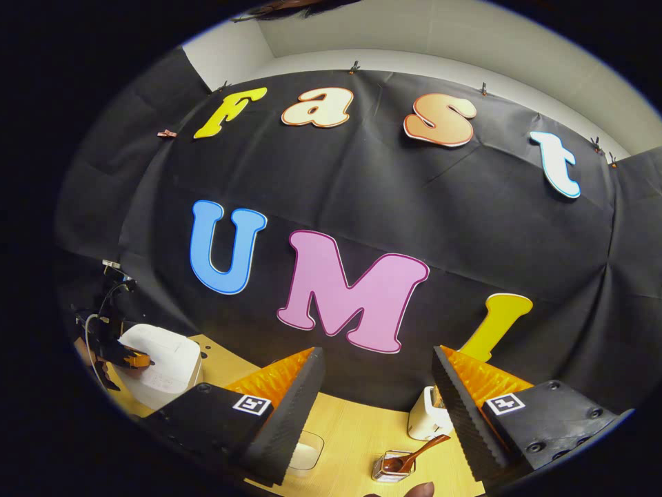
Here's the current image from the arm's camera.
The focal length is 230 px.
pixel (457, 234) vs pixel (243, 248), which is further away It would be pixel (243, 248).
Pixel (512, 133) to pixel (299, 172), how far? Somewhere around 66.1 cm.
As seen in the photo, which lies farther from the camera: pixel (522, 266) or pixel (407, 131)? Pixel (407, 131) is further.
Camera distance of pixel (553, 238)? 36.1 cm.
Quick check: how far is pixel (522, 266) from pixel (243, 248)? Approximately 74.4 cm.
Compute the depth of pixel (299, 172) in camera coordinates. Maybe 55.4 cm.
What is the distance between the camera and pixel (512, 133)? It's 41.0 cm away.
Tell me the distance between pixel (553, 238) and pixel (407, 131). roughly 53.1 cm
